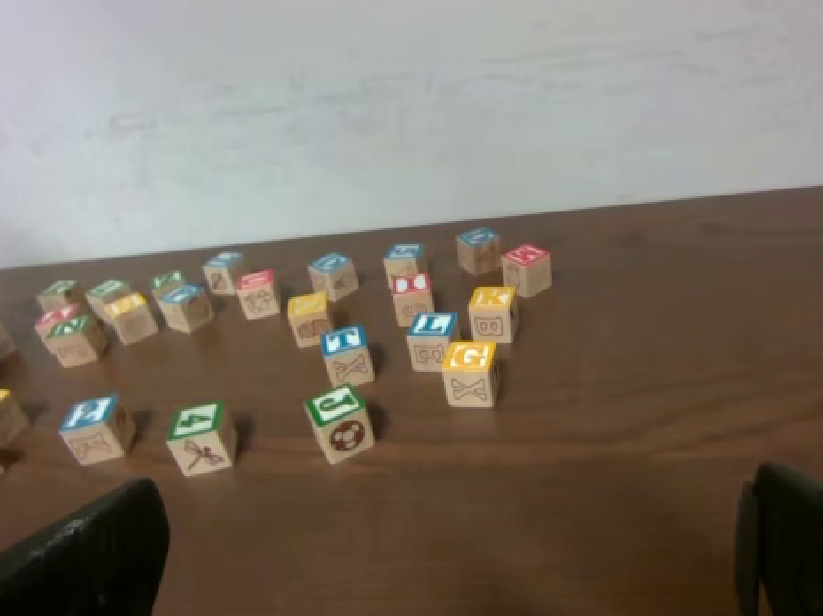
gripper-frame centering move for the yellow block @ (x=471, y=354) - right 1.5 cm, down 9.8 cm
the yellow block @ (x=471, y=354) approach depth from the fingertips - 24.2 cm
